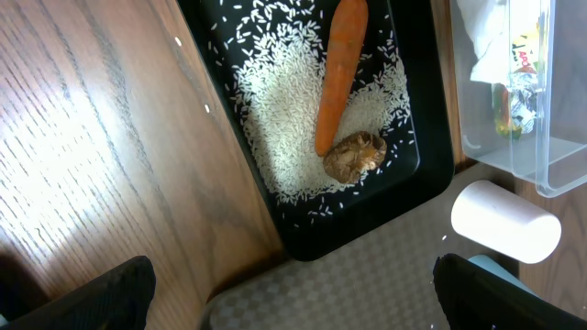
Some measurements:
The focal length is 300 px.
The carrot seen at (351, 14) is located 8.4 in from the end effector's fingertips.
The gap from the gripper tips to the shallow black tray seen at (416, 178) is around 10.7 in.
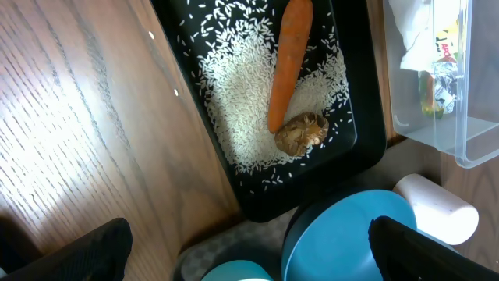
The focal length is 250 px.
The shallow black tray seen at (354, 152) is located 10.6 in from the end effector's fingertips.
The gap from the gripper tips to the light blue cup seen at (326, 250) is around 12.8 in.
